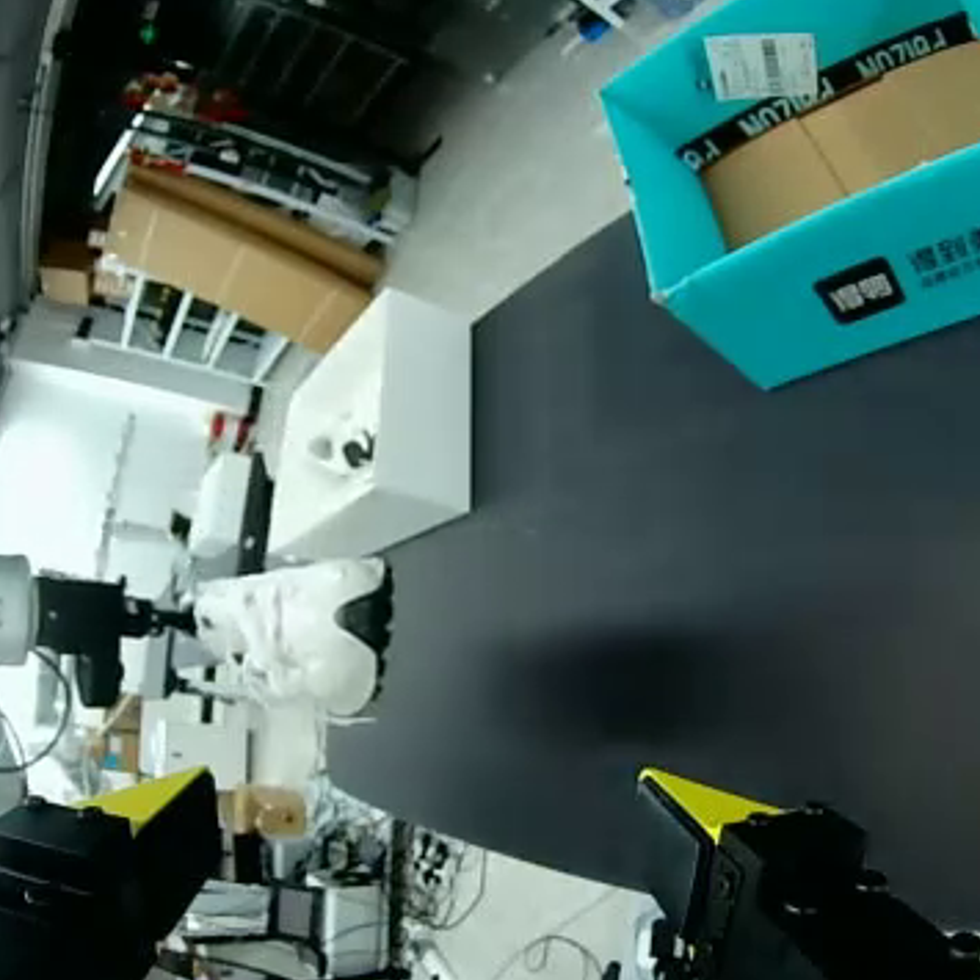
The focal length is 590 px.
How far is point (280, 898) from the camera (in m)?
1.85
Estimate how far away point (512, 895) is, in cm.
155.2
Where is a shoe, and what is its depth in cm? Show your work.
Location: (299, 633)
Edges: (292, 570), (292, 702)
Size in pixels = 702 - 570 = 132 px
True size ~ 8.8 cm
Depth = focal length * true size / size in pixels = 590 * 8.8 / 132 = 39.3 cm
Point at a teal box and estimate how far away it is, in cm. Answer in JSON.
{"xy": [790, 288], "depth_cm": 28.4}
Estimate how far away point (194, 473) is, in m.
4.81
